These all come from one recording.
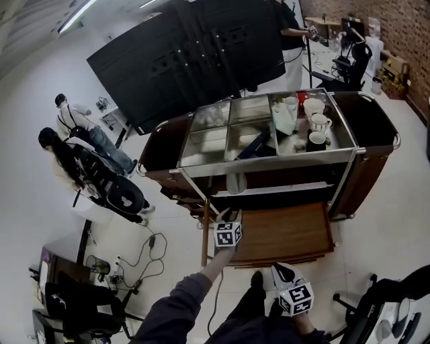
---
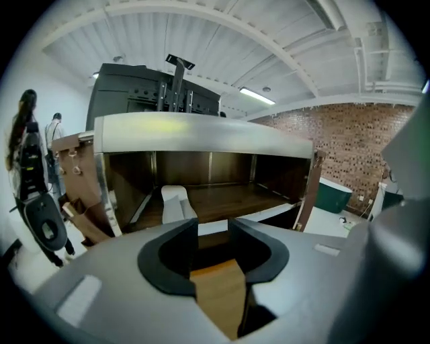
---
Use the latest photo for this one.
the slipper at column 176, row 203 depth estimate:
13.2 inches
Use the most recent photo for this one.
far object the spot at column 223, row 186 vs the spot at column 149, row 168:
the spot at column 223, row 186
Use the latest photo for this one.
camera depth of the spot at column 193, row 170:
25.6 inches
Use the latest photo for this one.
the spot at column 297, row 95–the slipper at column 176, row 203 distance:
166.2 inches
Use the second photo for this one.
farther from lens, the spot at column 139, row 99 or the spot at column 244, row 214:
the spot at column 139, row 99
